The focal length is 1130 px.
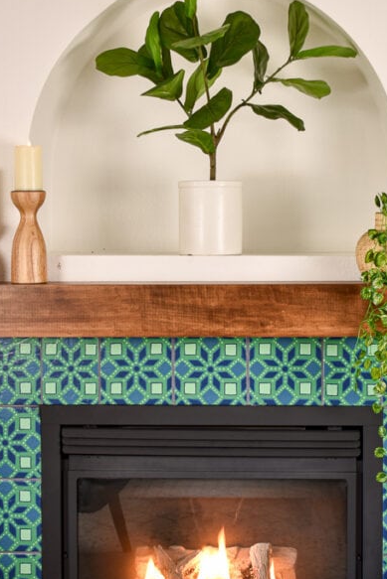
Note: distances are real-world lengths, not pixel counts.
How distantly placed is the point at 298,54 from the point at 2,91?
75 centimetres

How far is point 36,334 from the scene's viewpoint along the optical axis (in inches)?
109

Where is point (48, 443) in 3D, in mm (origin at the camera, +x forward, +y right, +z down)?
(2905, -373, 396)

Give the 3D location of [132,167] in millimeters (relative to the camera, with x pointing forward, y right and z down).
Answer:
(3173, -170, -343)

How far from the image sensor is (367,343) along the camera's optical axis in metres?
2.62

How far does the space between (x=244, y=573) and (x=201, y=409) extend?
48cm

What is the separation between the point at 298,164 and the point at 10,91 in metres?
0.82

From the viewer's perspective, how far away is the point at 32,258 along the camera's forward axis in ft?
9.15

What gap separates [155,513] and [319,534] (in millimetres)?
436

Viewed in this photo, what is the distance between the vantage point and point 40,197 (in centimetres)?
278

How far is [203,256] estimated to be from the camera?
2812 mm

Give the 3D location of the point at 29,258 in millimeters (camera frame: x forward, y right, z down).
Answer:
(2787, -404, -76)

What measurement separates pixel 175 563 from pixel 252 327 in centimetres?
73

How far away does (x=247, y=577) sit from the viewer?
2.99 meters

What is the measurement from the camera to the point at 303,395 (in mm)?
2855

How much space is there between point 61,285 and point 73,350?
0.21m

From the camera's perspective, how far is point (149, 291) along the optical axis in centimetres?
274

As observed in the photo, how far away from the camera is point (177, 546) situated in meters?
3.01
